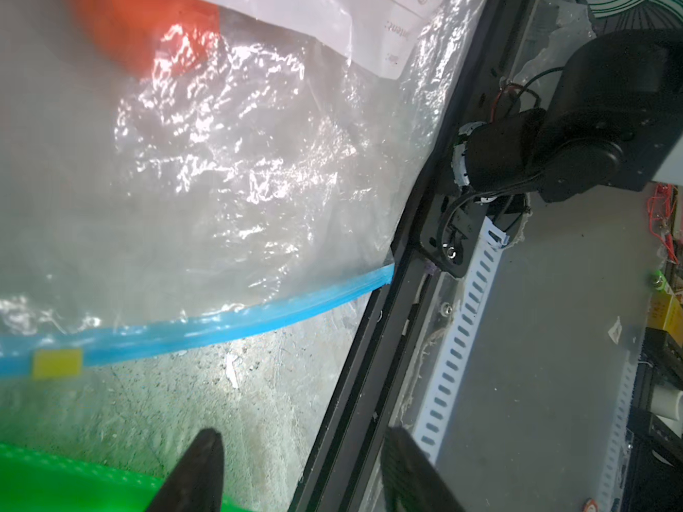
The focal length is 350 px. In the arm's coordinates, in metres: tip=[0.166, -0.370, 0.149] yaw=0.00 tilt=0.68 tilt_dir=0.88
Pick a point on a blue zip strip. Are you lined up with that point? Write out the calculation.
Blue zip strip: pixel (188, 327)
Where the gripper would land, going straight down: (204, 337)
Gap right in the image ≈ -0.009 m
Gap up in the image ≈ 0.006 m
Image right, in the arm's axes = (cos(yaw), sin(yaw)) = (cos(0.00), sin(0.00)) = (1.000, 0.000)
Image up, in the arm's axes = (-sin(yaw), cos(yaw)) = (0.000, 1.000)
Move = gap right · image right + gap up · image up = -0.009 · (1.000, 0.000) + 0.006 · (0.000, 1.000) = (-0.009, 0.006) m
New position = tip + move = (0.166, -0.370) + (-0.009, 0.006) = (0.157, -0.364) m
Length of the move = √((-0.009)² + 0.006²) = 0.011 m
Lined up (within 0.02 m)? 0.011 < 0.02, so yes
